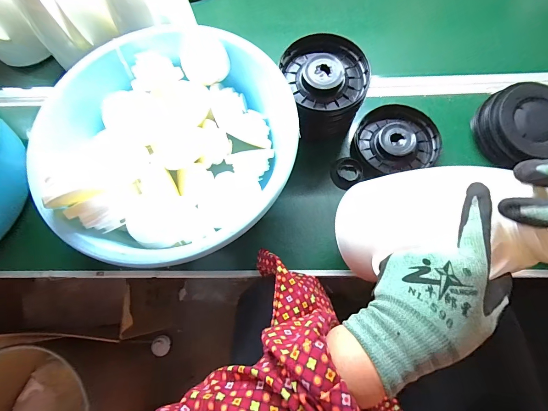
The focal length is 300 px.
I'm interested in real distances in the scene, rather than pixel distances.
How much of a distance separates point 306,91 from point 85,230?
372 millimetres

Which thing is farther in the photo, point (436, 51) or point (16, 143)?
point (436, 51)

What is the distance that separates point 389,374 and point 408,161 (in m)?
0.39

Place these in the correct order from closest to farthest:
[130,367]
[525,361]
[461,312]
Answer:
[461,312]
[525,361]
[130,367]

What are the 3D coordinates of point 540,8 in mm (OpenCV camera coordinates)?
(769, -568, 860)

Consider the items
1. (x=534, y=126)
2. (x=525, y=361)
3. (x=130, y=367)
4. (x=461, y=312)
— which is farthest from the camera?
(x=130, y=367)

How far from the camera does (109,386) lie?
0.91 metres

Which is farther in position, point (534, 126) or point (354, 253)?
point (534, 126)

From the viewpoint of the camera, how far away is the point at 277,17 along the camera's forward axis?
2.248 ft

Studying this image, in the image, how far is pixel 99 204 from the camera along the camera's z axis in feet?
1.34

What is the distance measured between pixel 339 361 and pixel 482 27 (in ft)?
3.91

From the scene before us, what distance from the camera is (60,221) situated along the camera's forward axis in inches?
14.69

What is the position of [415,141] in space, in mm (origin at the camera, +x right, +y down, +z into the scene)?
(243, -109, 514)

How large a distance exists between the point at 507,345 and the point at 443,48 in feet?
3.38

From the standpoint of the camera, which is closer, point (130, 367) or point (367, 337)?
point (367, 337)

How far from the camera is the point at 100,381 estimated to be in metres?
0.88

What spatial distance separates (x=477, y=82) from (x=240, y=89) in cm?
48.6

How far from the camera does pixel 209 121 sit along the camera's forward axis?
50.3 centimetres

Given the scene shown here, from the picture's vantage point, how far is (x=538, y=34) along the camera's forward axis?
891mm

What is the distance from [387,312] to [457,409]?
0.24m

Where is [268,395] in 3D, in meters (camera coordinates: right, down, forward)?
(-0.005, 0.152, 0.238)

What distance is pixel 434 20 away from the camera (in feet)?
3.36

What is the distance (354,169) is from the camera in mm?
529
